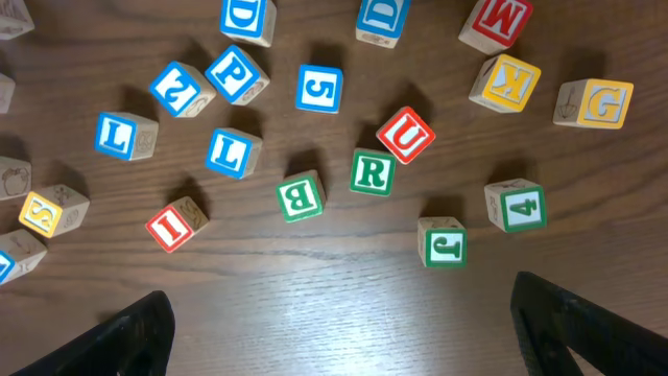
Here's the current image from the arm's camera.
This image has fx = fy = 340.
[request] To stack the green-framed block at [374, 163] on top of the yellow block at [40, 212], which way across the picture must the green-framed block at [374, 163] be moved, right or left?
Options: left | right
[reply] left
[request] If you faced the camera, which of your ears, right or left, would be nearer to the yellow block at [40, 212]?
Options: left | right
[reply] right
